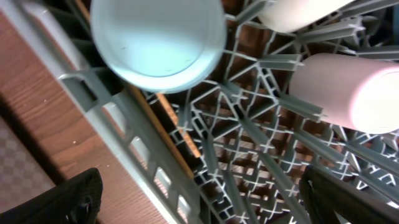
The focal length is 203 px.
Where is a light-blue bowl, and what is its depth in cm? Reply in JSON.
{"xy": [156, 40], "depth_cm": 14.7}
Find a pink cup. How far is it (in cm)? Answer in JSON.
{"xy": [349, 90], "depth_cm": 15.9}
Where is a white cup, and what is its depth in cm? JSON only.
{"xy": [299, 12], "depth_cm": 17.1}
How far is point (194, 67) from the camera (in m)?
0.155
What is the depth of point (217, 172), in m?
0.183
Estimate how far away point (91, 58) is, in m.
0.196
